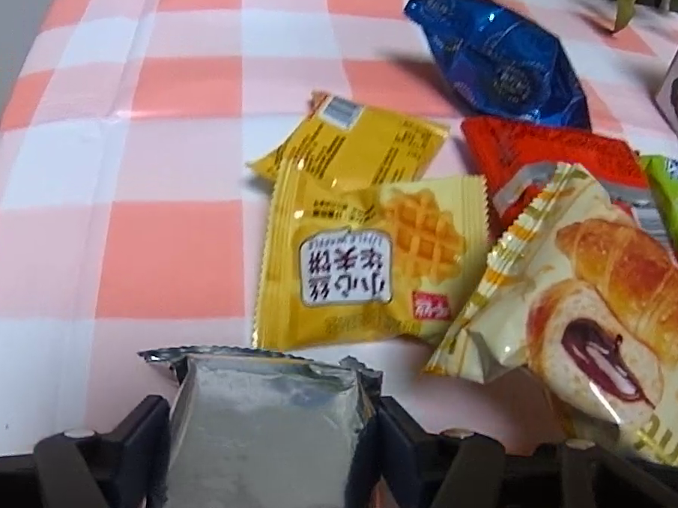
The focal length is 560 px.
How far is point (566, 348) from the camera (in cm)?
12.0
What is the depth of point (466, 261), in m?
0.20
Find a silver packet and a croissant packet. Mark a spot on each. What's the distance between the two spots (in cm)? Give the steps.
Silver packet: pixel (271, 473), depth: about 12.1 cm
Croissant packet: pixel (579, 301), depth: about 12.5 cm
Offset in the image plane: about 8.6 cm
Depth offset = 12.5 - 12.1 = 0.4 cm
Straight-line distance = sqrt(offset in the image plane^2 + depth offset^2) = sqrt(8.6^2 + 0.4^2) = 8.6 cm
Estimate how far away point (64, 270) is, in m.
0.21
